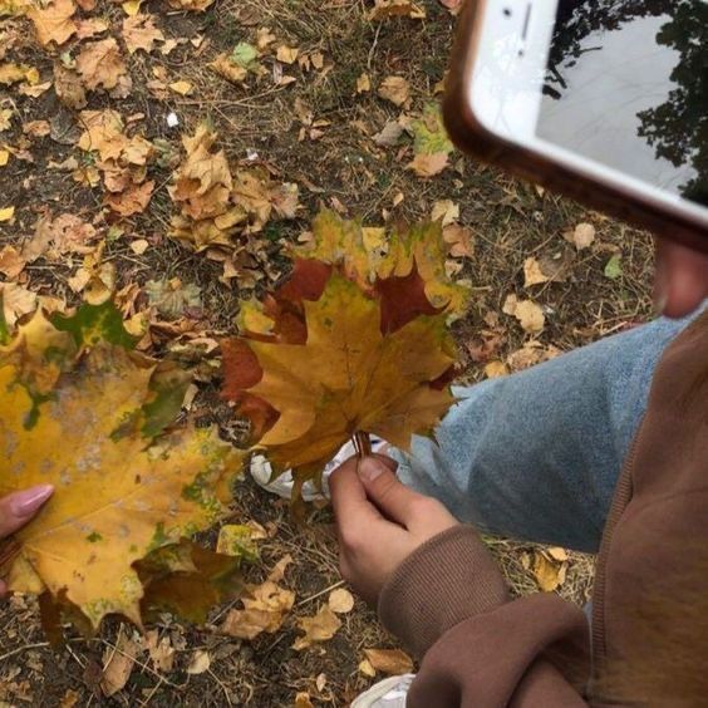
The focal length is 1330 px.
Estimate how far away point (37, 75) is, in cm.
180.4
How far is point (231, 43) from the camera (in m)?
1.852
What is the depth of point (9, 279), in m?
1.713
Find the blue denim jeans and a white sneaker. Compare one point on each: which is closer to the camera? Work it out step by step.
Blue denim jeans: at (544, 442), depth ~ 122.3 cm
White sneaker: at (309, 487), depth ~ 158.7 cm
Comparison: 122.3 < 158.7
Closer: blue denim jeans
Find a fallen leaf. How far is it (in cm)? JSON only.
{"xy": [429, 143], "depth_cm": 181.7}
